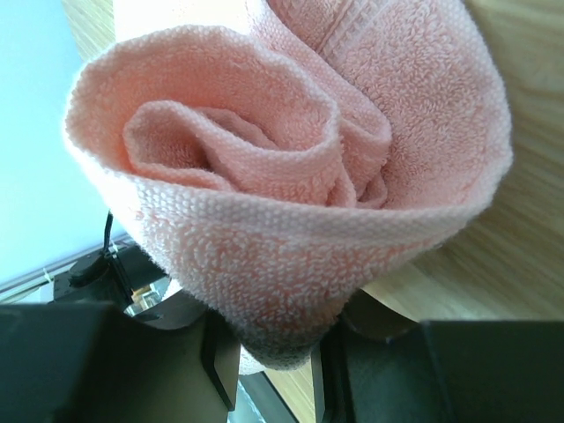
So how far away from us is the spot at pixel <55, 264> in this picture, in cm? 77.0 cm
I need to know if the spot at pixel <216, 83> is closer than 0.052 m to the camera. nope
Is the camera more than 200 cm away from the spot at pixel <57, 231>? nope
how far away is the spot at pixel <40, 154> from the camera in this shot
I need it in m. 0.619 m
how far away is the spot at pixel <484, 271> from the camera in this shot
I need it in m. 0.099 m
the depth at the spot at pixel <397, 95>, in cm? 9.1 cm
